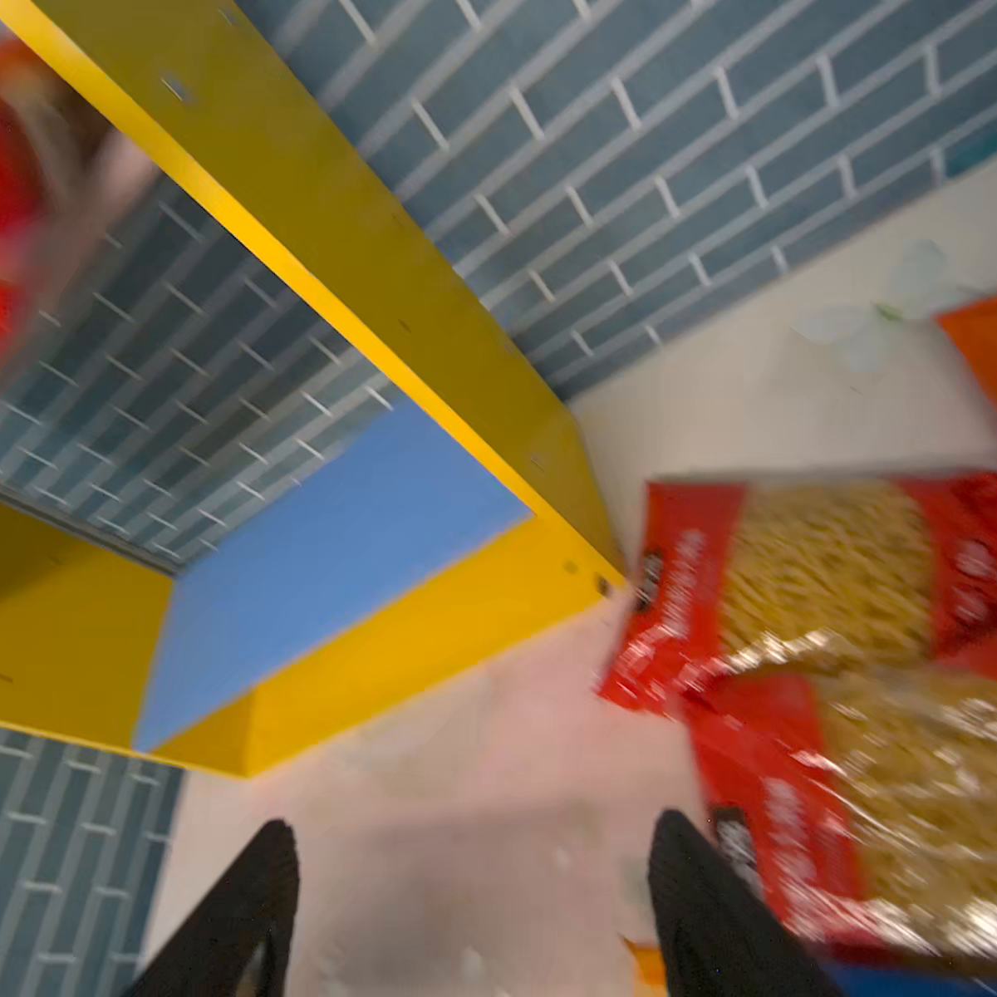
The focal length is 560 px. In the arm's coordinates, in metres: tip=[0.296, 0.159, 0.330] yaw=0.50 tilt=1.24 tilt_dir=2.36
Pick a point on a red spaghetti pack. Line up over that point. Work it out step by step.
Red spaghetti pack: at (847, 572)
Spot straight below the gripper: (850, 945)
Offset right in the image ≈ 0.069 m
Offset up in the image ≈ 0.161 m
Image right, in the arm's axes = (cos(yaw), sin(yaw)) = (cos(0.50), sin(0.50)) = (0.878, 0.479)
Image up, in the arm's axes = (-sin(yaw), cos(yaw)) = (-0.479, 0.878)
Move = offset right * image right + offset up * image up = 0.069 * (0.878, 0.479) + 0.161 * (-0.479, 0.878) = (-0.017, 0.174) m
New position = tip + move = (0.296, 0.159) + (-0.017, 0.174) = (0.279, 0.333) m
Distance to move = sqrt((-0.017)^2 + 0.174^2) = 0.175 m
Lined up already (within 0.02 m)? 0.175 >= 0.02, so no
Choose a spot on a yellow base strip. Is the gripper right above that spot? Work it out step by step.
Yellow base strip: at (182, 74)
Spot straight below the gripper: (850, 945)
Offset right in the image ≈ -0.075 m
Offset up in the image ≈ 0.270 m
Image right, in the arm's axes = (cos(yaw), sin(yaw)) = (cos(0.50), sin(0.50)) = (0.878, 0.479)
Image up, in the arm's axes = (-sin(yaw), cos(yaw)) = (-0.479, 0.878)
Move = offset right * image right + offset up * image up = -0.075 * (0.878, 0.479) + 0.270 * (-0.479, 0.878) = (-0.195, 0.201) m
New position = tip + move = (0.296, 0.159) + (-0.195, 0.201) = (0.101, 0.360) m
Distance to move = sqrt((-0.195)^2 + 0.201^2) = 0.280 m
Lined up (within 0.02 m)? 0.280 >= 0.02, so no
